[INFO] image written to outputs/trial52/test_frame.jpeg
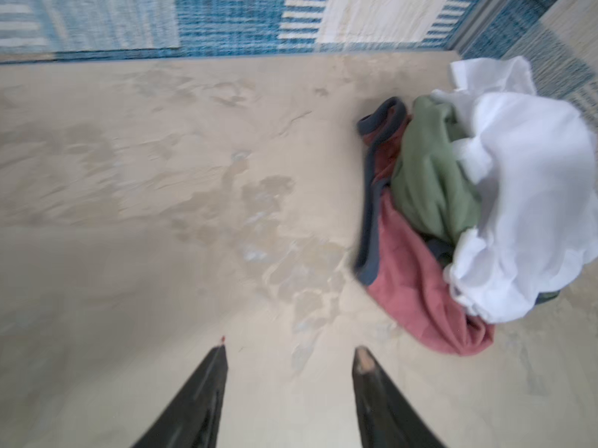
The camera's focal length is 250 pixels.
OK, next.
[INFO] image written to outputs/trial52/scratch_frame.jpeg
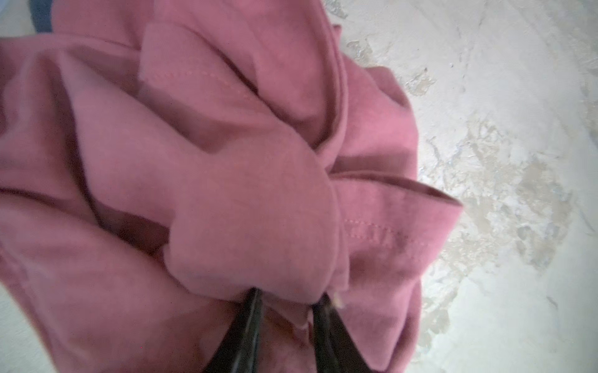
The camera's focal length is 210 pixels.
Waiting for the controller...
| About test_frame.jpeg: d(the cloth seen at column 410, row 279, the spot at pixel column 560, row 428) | 188 mm |
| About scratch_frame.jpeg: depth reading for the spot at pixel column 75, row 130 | 76 mm |
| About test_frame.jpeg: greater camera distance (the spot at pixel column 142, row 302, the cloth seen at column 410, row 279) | the cloth seen at column 410, row 279 |
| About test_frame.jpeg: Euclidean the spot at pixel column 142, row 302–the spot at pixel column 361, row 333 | 183 mm |
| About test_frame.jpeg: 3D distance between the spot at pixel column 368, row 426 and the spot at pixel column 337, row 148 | 274 mm |
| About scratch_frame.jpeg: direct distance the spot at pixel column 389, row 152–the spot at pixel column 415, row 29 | 133 mm |
